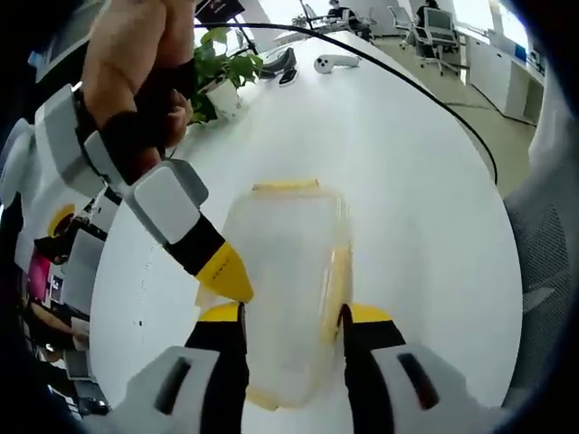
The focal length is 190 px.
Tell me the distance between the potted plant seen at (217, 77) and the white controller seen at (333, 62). ~12.6 inches
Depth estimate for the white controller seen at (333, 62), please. ~15.9 inches
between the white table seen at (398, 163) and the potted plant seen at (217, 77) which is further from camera the potted plant
